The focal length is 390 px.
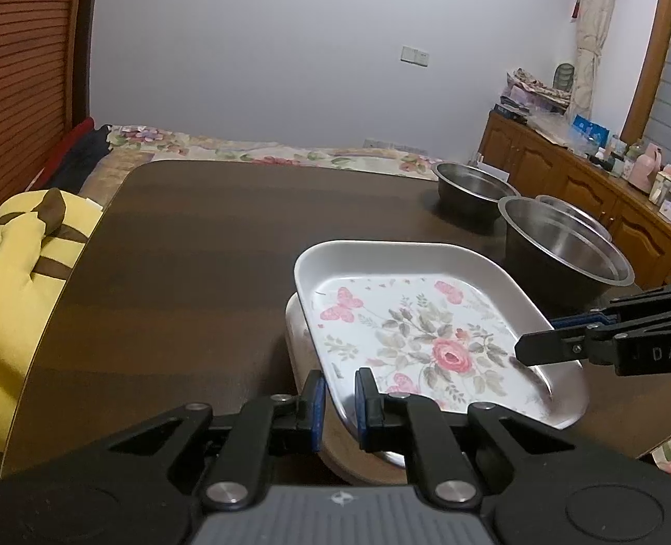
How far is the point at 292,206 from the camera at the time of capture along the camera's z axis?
419mm

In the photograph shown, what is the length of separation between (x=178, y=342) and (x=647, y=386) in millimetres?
413

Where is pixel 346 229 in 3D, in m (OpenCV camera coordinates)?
(0.011, -0.045, 0.397)

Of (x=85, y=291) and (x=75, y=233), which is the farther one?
(x=75, y=233)

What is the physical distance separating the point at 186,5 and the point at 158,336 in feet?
6.80

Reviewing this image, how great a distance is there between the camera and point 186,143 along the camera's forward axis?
4.146 ft

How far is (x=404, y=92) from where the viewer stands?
2.08 m

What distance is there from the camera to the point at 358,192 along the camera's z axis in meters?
0.48

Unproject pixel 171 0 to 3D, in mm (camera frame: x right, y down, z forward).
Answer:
(-861, -1435, 1525)

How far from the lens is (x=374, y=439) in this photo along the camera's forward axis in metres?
0.10

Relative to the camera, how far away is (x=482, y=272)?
0.26 meters

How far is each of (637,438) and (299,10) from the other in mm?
2168

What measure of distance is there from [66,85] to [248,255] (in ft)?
3.48

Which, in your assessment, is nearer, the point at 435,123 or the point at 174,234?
the point at 174,234

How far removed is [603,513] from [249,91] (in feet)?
7.26

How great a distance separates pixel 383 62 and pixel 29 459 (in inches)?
89.10

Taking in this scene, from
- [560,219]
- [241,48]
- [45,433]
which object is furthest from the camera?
[241,48]

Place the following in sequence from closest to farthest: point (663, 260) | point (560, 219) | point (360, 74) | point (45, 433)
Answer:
1. point (45, 433)
2. point (560, 219)
3. point (663, 260)
4. point (360, 74)

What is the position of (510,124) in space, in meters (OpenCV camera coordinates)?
(1.021, -0.889, 2.006)

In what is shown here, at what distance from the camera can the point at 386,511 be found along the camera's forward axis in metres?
0.05

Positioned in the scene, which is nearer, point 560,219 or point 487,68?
point 560,219

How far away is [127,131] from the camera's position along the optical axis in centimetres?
118.8

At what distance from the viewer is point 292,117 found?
6.782 feet
